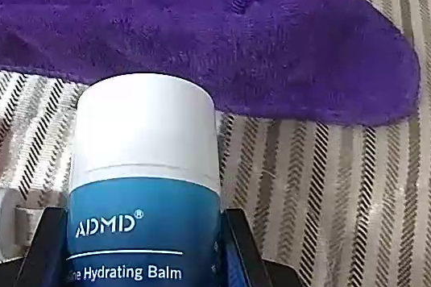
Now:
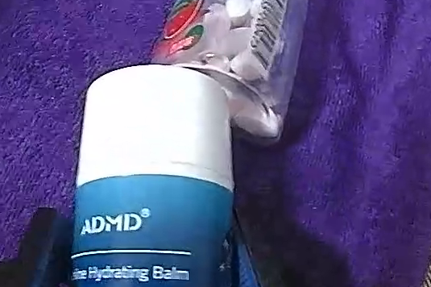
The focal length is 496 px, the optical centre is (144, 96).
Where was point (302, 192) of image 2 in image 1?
out of view
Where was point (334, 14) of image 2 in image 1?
out of view
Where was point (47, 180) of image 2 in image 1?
out of view
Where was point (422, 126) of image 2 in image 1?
out of view
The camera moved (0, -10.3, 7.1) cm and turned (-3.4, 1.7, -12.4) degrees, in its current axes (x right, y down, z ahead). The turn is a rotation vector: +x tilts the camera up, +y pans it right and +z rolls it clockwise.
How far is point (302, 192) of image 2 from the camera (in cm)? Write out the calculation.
Same point in image 1: out of view, so can't triangulate
Estimated depth ≈ 12.8 cm
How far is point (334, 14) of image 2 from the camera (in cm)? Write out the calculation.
Same point in image 1: out of view, so can't triangulate
Estimated depth ≈ 15.3 cm
